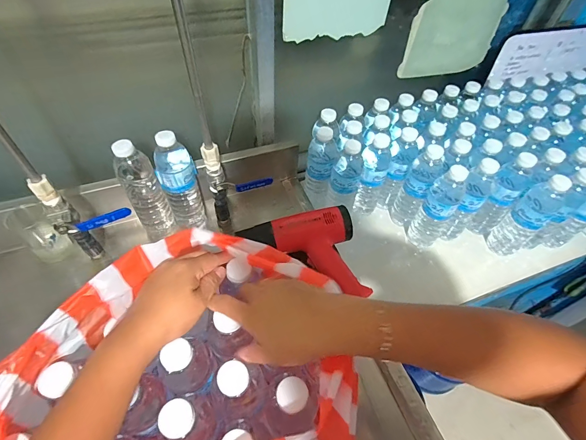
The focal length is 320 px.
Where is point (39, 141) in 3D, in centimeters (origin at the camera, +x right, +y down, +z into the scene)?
(-44.8, -13.8, 57.1)

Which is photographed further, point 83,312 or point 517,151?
point 517,151

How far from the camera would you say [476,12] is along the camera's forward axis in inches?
26.19

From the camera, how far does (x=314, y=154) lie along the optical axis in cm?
66.1

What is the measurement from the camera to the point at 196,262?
344 millimetres

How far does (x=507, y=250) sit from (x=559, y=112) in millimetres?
334

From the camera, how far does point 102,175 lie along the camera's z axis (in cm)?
68.8

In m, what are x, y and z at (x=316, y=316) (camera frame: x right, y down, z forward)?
(0.021, 0.089, 0.299)

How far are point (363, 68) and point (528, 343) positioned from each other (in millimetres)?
810

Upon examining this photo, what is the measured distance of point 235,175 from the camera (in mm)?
710

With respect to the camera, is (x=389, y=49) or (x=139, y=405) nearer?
(x=139, y=405)

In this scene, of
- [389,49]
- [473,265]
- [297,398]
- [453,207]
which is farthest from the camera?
[389,49]

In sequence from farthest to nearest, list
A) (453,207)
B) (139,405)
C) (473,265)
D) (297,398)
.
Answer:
(473,265) → (453,207) → (139,405) → (297,398)

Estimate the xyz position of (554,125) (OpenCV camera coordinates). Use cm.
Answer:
(55.0, -19.7, 67.9)

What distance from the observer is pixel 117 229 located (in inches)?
26.08

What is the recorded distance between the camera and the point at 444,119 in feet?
2.32

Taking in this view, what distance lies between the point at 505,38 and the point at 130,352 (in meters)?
0.92

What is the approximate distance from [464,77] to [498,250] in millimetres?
433

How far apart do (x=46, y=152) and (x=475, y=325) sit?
0.71 metres

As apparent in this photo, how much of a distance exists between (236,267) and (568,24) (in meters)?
0.97

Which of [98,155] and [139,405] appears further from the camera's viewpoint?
[98,155]

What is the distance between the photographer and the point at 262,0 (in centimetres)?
50.0

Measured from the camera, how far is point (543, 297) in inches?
46.92
